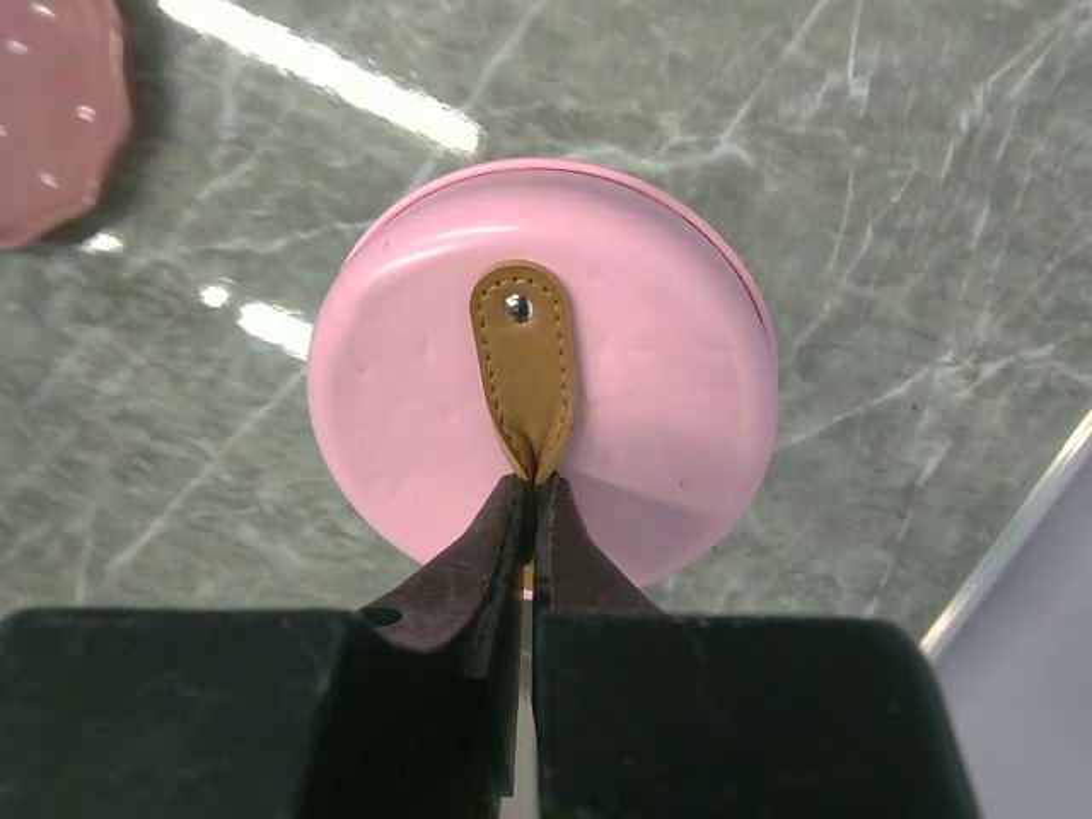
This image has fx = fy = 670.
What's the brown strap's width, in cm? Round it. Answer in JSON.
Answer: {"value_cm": 2}
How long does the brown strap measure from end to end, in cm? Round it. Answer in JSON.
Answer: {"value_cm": 4}
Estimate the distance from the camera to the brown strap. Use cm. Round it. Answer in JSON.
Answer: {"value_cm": 13}
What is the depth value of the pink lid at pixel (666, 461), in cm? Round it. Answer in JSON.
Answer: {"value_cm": 14}
